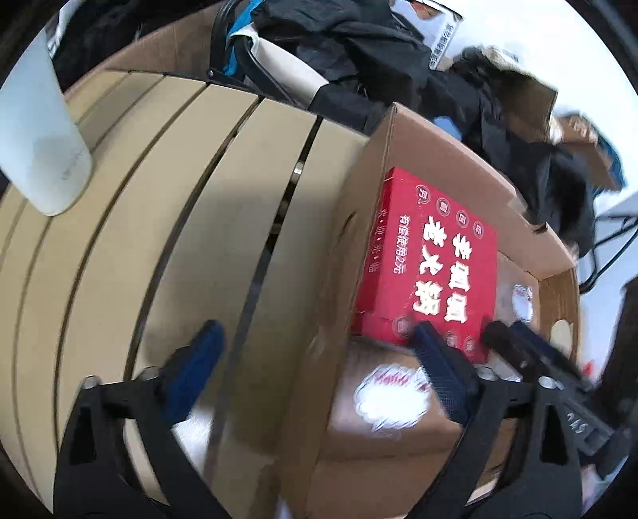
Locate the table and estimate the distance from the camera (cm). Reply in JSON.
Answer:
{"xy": [167, 224], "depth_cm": 12.7}

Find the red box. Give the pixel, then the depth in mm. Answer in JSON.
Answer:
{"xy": [434, 260], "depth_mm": 129}

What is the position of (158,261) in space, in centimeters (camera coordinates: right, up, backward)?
(-9.1, -0.4, -11.9)

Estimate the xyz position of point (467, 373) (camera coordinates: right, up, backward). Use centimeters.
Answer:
(5.1, -4.1, -6.6)

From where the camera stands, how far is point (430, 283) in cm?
12.3

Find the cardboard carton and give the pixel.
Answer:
(530, 236)

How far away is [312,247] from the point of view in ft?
0.50

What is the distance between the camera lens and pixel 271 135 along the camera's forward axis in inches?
6.74

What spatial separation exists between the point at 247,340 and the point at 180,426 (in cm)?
6.7

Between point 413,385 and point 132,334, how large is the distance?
0.17m

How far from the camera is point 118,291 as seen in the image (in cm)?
10.6

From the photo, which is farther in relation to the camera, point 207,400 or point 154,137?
point 154,137

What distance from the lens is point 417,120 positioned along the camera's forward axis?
0.12 metres

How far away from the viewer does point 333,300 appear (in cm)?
11.0

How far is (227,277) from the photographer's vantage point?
130 millimetres

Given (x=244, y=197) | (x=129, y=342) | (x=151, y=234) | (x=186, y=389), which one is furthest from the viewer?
(x=244, y=197)

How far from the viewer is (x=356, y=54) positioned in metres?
0.23

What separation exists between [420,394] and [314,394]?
93 mm

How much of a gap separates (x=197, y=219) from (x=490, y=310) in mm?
197

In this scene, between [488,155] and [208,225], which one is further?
[488,155]

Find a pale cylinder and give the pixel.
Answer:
(40, 132)
